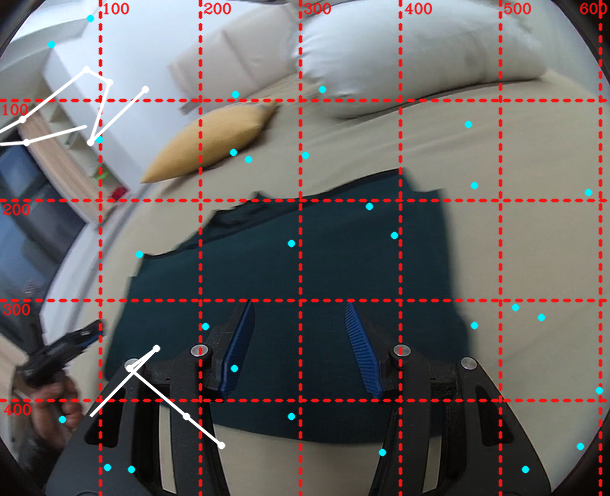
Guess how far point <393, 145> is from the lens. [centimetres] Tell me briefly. The z-distance from the camera to point <393, 145> is 27 cm.
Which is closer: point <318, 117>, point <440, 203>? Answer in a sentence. In this photo, of point <318, 117> and point <440, 203>, the one closer to the camera is point <440, 203>.
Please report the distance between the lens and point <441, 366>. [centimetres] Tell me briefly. The z-distance from the camera to point <441, 366> is 6 cm.
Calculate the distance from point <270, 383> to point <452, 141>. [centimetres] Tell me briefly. The estimated distance from point <452, 141> to point <270, 383> is 31 cm.
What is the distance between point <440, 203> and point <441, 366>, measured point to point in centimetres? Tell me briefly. The Euclidean distance from point <440, 203> to point <441, 366> measures 16 cm.
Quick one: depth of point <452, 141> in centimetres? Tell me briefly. Point <452, 141> appears at a camera distance of 22 cm.
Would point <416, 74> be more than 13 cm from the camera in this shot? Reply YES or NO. YES
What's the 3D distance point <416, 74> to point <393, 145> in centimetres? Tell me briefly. Straight-line distance, point <416, 74> to point <393, 145>: 13 cm.
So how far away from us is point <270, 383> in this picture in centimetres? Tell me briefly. The camera is separated from point <270, 383> by 15 cm.
